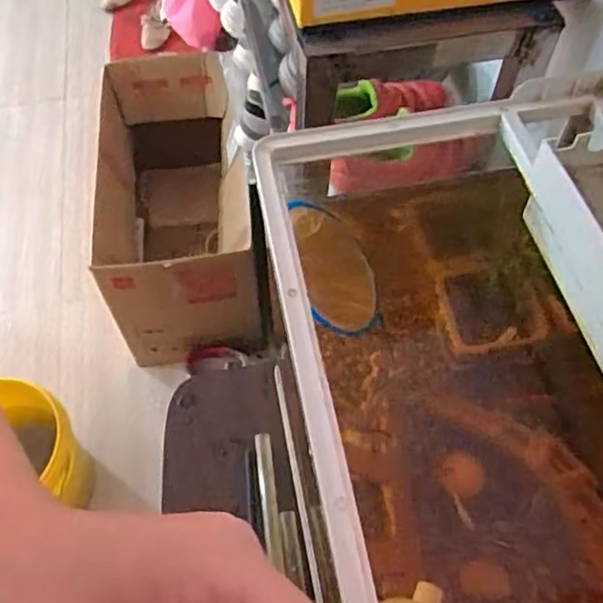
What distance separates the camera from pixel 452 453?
21.11 inches

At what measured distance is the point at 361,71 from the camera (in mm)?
535

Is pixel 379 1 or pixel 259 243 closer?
pixel 379 1

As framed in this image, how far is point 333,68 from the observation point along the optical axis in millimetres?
518

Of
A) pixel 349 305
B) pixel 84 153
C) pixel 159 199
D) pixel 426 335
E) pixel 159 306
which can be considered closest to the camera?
pixel 349 305

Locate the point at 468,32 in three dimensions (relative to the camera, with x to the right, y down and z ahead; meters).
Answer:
(0.142, -0.230, 0.521)

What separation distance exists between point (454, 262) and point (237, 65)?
2.614 feet

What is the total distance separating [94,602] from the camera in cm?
16.1

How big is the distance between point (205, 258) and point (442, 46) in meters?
0.683

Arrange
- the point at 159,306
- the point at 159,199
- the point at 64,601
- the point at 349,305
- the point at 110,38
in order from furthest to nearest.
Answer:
the point at 110,38 → the point at 159,199 → the point at 159,306 → the point at 349,305 → the point at 64,601

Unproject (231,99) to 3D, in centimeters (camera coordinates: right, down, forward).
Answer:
(-13.8, -39.8, 119.9)

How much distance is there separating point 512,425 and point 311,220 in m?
0.242

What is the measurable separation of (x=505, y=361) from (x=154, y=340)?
918mm

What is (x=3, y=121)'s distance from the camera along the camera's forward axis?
1946mm

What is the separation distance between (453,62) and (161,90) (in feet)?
3.397

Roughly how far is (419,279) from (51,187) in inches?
66.69

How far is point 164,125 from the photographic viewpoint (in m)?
1.454

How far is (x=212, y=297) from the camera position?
120.1 cm

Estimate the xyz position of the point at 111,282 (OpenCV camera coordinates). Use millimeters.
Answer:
(-348, -35, 1127)

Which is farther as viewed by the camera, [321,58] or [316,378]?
[321,58]

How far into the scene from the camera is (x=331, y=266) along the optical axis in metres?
0.470

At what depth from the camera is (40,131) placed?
1.946 m

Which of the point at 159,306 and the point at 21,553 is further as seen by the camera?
the point at 159,306
